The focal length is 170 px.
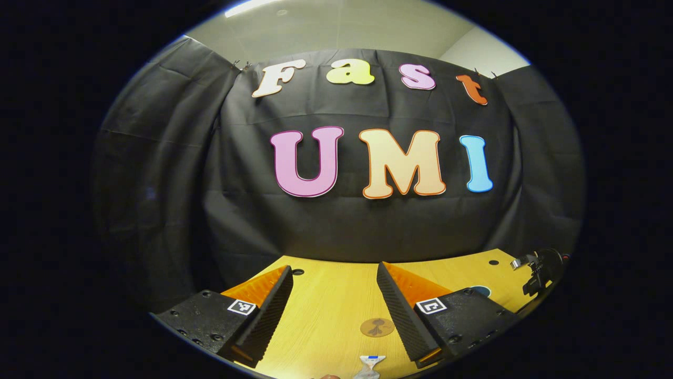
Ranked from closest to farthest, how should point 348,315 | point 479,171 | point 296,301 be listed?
point 348,315 → point 296,301 → point 479,171

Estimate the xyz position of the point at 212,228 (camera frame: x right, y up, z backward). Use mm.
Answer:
(-612, -200, -641)

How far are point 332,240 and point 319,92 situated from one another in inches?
30.28

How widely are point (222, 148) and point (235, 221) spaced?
0.410m

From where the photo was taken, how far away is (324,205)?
0.662 m

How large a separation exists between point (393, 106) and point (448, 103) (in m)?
0.310

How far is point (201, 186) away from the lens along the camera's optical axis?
624 millimetres

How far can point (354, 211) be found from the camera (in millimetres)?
652

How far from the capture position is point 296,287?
45.9 centimetres

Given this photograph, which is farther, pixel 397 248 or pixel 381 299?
pixel 397 248

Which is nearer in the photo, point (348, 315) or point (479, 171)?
point (348, 315)

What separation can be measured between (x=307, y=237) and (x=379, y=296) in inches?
15.95

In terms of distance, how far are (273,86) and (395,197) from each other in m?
0.874

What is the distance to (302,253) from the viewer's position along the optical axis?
706mm

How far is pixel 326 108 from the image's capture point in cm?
65.8

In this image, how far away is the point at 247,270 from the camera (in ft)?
2.203

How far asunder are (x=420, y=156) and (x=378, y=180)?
0.697 ft

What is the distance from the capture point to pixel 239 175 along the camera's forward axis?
0.674 meters

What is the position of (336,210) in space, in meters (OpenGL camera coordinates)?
(-0.003, -0.081, -0.660)

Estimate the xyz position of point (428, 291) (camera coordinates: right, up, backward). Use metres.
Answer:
(0.062, -0.076, -0.082)

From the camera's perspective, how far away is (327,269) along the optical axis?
598 millimetres

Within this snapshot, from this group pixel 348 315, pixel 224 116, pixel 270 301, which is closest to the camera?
pixel 270 301

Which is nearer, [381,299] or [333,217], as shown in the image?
[381,299]
